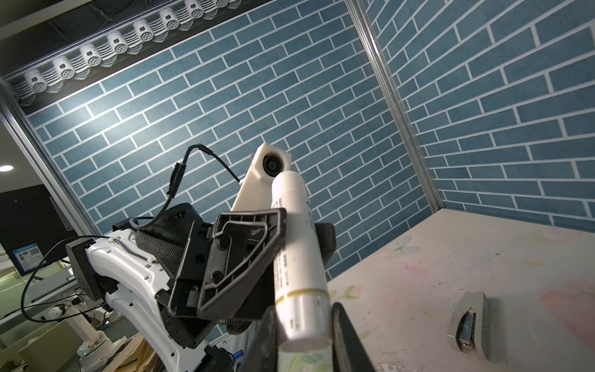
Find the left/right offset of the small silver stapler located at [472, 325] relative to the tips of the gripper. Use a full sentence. The arm's lateral step to align the jaws with the small silver stapler located at [472, 325] is 10.7 in to the right.
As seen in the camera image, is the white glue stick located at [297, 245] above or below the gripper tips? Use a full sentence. The white glue stick located at [297, 245] appears above the gripper tips in the camera image.
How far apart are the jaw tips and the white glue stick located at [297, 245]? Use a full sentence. The gap between the jaw tips and the white glue stick located at [297, 245] is about 1.1 in.
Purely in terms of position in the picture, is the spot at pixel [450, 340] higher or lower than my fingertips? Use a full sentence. In the picture, the spot at pixel [450, 340] appears lower than the fingertips.
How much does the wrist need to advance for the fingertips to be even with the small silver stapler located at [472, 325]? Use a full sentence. Counting only the direction the gripper points, the small silver stapler located at [472, 325] is ahead of the jaw tips by 5.7 in.
